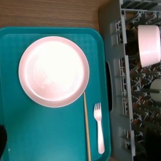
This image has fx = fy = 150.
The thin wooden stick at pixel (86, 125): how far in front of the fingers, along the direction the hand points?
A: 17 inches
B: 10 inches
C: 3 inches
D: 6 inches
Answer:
B
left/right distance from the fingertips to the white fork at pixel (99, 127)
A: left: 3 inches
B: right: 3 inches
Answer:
B
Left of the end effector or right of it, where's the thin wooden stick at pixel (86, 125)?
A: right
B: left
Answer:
A
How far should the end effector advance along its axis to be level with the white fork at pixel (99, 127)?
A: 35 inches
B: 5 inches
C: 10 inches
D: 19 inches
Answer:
C
